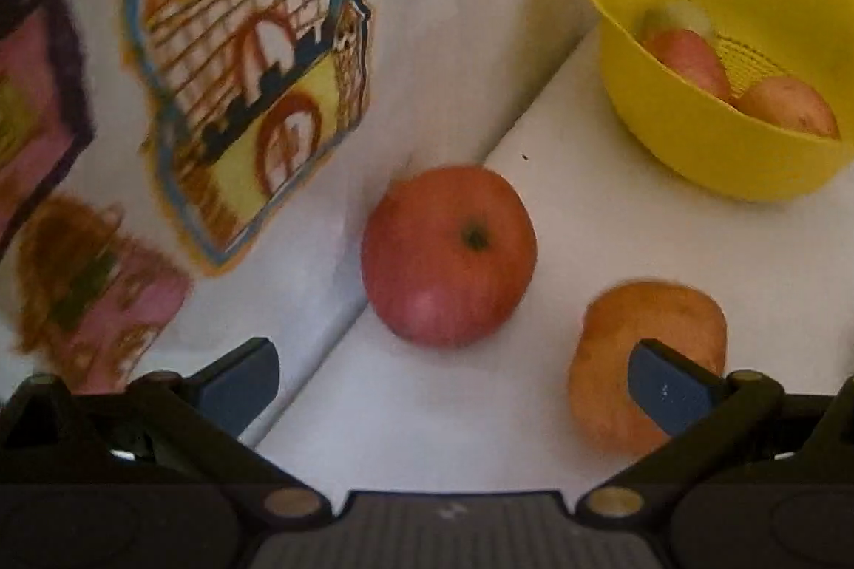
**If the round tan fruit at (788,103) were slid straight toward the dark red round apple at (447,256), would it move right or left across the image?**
Left

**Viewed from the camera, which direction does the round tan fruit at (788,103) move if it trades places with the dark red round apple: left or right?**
Left

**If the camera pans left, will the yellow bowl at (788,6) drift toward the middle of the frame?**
No

